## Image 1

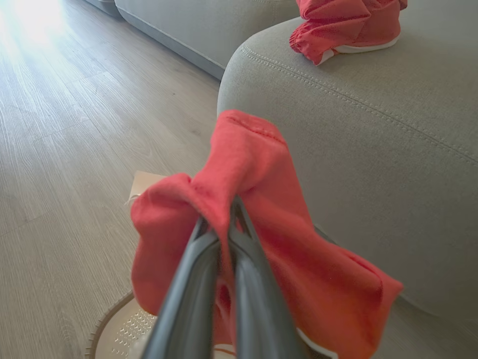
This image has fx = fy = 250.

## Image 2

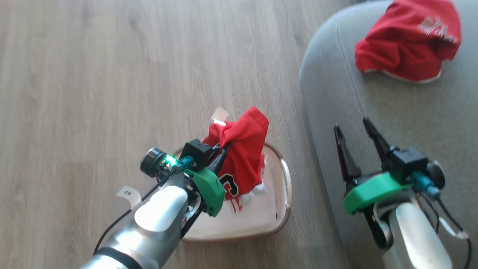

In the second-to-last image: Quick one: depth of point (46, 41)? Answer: around 125.9 cm
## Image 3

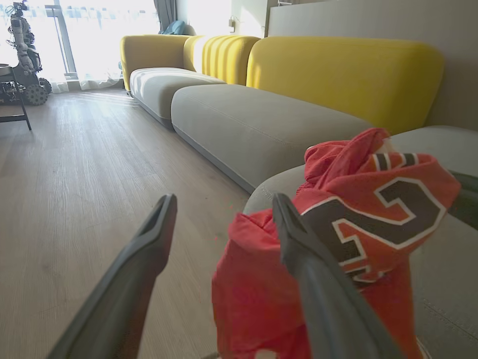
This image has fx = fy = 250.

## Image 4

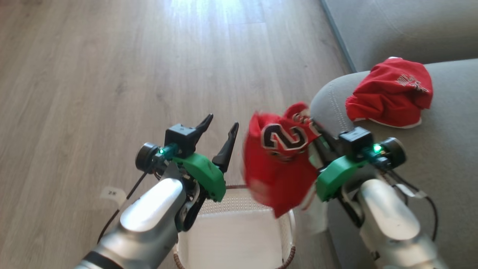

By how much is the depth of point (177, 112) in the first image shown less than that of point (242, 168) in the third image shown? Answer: 21.3 cm
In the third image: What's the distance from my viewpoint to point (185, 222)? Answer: around 96.8 cm
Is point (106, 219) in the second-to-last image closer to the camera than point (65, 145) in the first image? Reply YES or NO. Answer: NO
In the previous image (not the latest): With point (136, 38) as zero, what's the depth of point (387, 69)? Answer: around -147.2 cm
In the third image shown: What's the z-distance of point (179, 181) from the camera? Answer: around 124.8 cm
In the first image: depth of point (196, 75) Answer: around 102.5 cm
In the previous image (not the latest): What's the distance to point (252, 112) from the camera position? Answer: around 108.3 cm
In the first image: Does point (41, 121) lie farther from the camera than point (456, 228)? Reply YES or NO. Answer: YES
